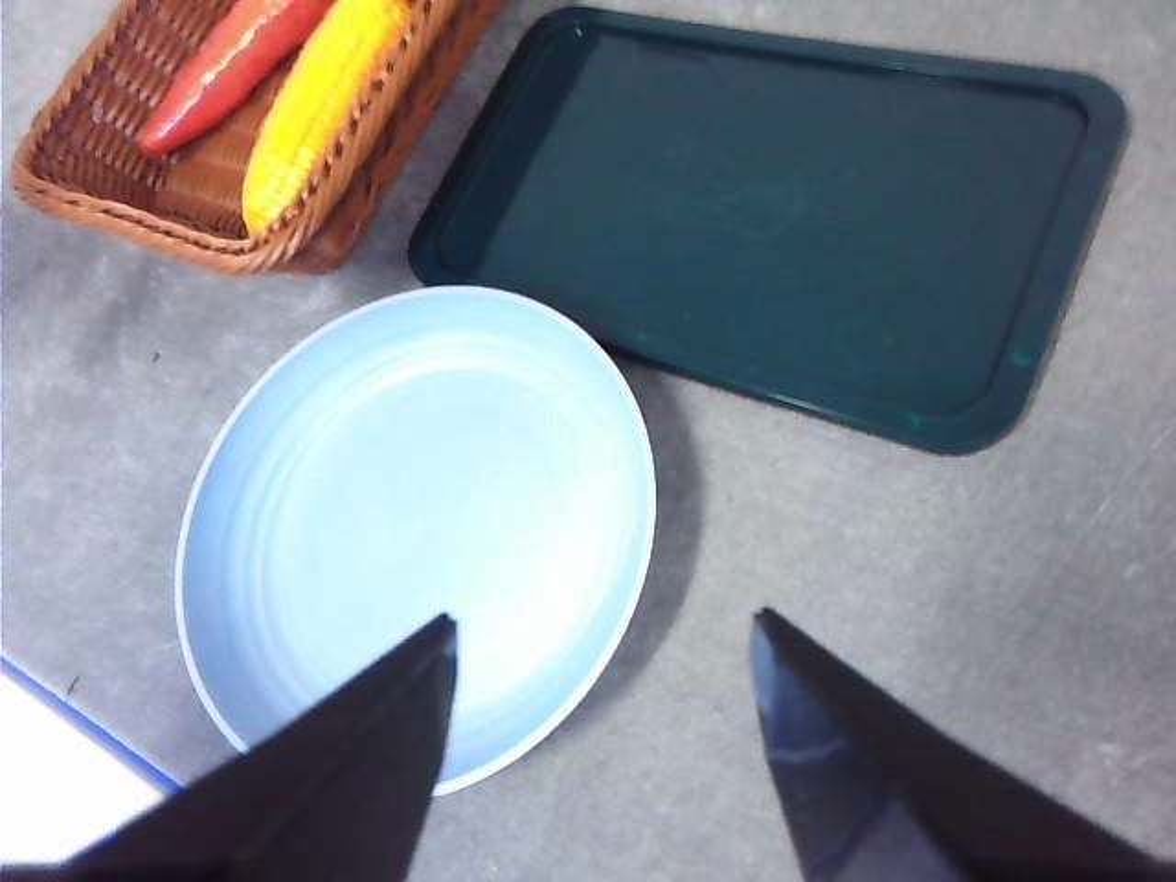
**Question:** Please tell me how long the flat black tray is.
[a] 150 cm
[b] 85 cm
[c] 27 cm
[d] 48 cm
**Answer:** [c] 27 cm

**Question:** Where along the depth axis is the light-blue plate, counting from the camera?
[a] 34 cm
[b] 60 cm
**Answer:** [a] 34 cm

